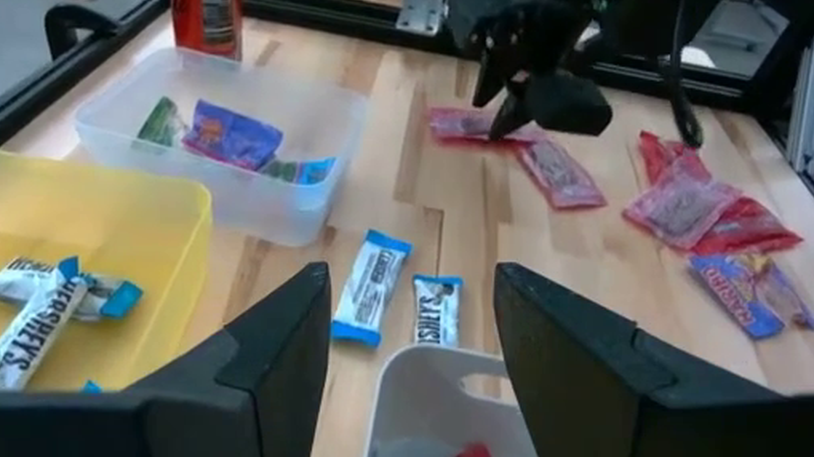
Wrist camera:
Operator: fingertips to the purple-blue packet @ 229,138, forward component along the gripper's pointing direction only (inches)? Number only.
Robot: 12.1
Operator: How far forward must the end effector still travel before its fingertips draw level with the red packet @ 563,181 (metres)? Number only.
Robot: 0.347
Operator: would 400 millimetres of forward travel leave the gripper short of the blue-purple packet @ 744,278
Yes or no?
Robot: No
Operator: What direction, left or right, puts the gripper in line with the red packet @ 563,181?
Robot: right
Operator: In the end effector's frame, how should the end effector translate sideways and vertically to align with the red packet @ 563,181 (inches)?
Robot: right by 6.5 / down by 3.7
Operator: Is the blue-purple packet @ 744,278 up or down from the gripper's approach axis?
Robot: down
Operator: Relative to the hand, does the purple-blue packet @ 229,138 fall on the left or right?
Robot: left
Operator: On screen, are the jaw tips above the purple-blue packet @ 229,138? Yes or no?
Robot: No
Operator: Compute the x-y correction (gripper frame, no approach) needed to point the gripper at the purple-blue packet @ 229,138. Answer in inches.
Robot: left by 4.8 / down by 1.7
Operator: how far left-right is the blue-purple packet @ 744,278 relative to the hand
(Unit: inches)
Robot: right by 10.7
